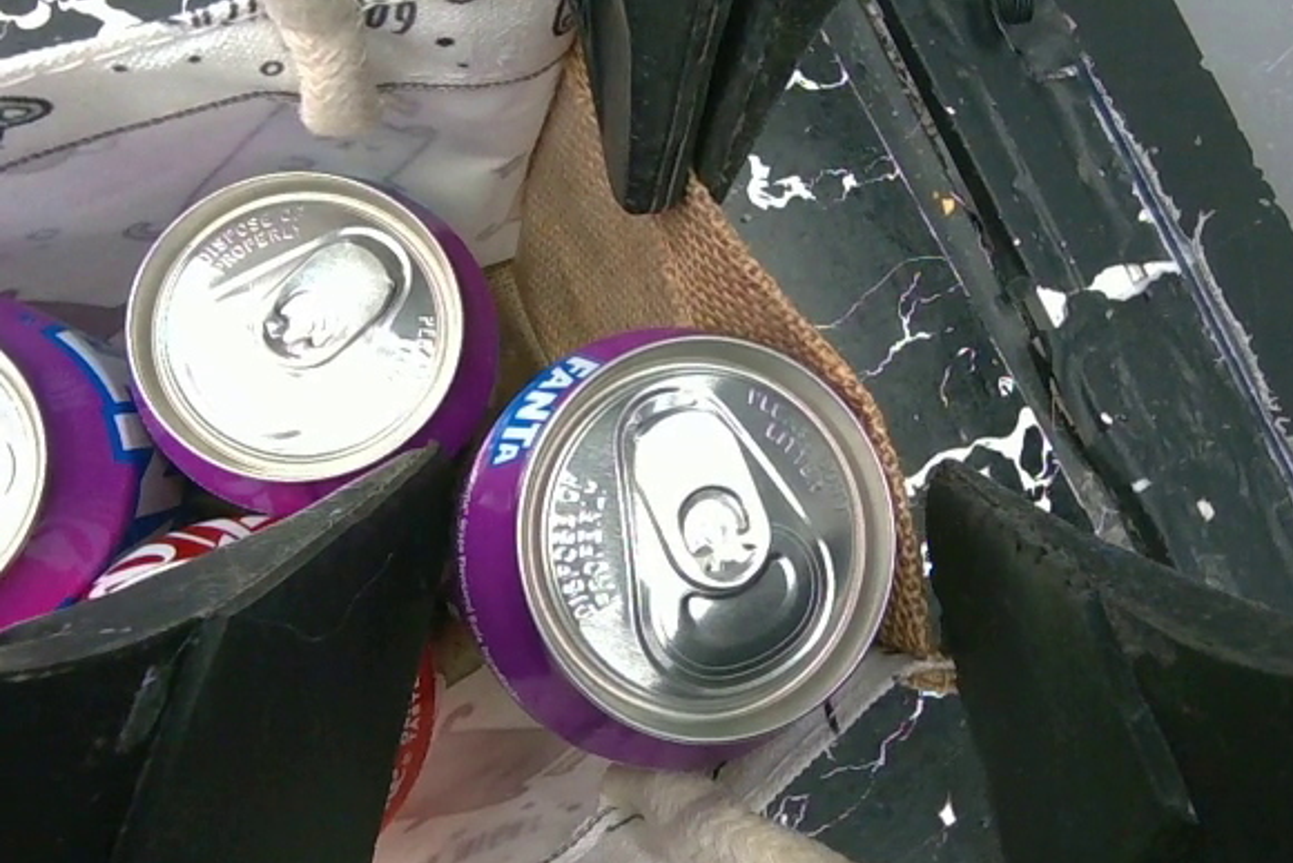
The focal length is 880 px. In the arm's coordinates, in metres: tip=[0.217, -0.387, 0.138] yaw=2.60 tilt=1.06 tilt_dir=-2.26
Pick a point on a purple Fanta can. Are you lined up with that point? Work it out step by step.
Purple Fanta can: pixel (703, 534)
Spot straight below the gripper: (686, 482)
Gap right in the picture ≈ -0.007 m
Gap up in the picture ≈ -0.008 m
Picture right, in the arm's axes = (cos(yaw), sin(yaw)) = (cos(2.60), sin(2.60)) = (-0.857, 0.516)
Picture up, in the arm's axes = (-sin(yaw), cos(yaw)) = (-0.516, -0.857)
Move = gap right * picture right + gap up * picture up = -0.007 * (-0.857, 0.516) + (-0.008) * (-0.516, -0.857) = (0.010, 0.003) m
New position = tip + move = (0.217, -0.387) + (0.010, 0.003) = (0.227, -0.384) m
Length of the move = sqrt(0.010^2 + 0.003^2) = 0.010 m
Lined up (within 0.02 m)? 0.010 < 0.02, so yes
